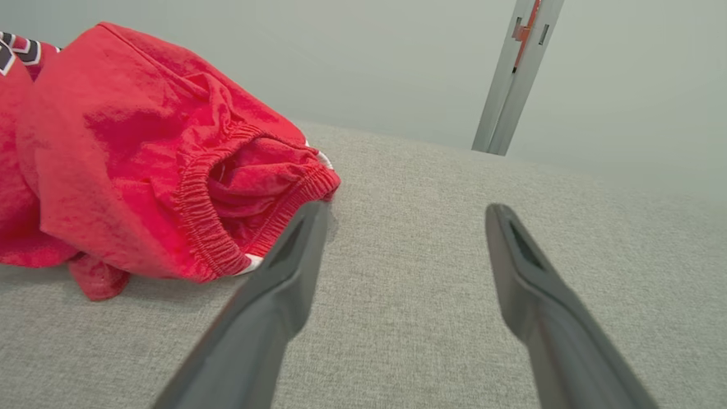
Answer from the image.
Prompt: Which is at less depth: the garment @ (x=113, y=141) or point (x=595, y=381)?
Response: point (x=595, y=381)

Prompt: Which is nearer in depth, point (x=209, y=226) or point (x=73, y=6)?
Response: point (x=209, y=226)

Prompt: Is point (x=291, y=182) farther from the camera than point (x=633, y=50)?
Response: nope

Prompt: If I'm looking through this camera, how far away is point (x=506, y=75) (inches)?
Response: 28.3

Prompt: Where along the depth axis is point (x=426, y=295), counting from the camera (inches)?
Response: 10.4

